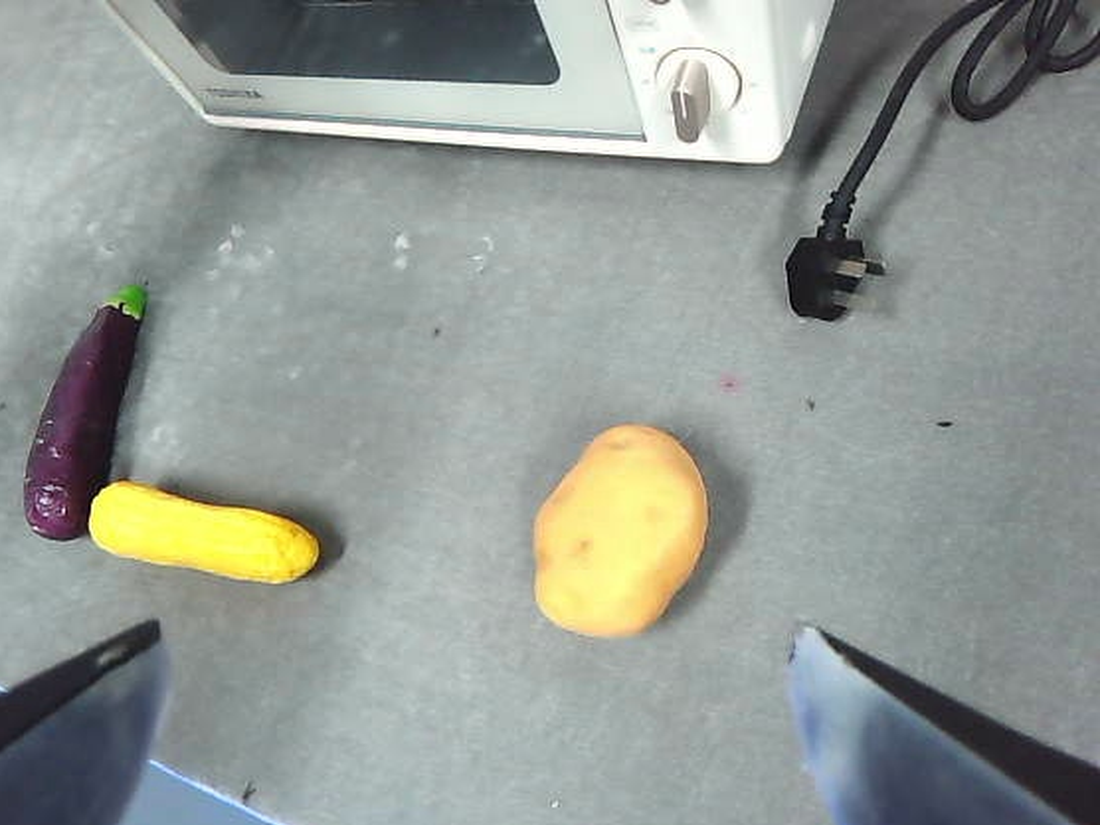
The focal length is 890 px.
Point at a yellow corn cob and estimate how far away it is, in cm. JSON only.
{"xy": [204, 533], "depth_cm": 44.0}
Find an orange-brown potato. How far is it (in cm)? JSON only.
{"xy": [624, 529], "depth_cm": 34.7}
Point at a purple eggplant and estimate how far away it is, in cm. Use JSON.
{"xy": [80, 416], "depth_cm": 50.8}
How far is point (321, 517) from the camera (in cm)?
46.5
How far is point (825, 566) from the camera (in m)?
0.37
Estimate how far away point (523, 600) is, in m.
0.41
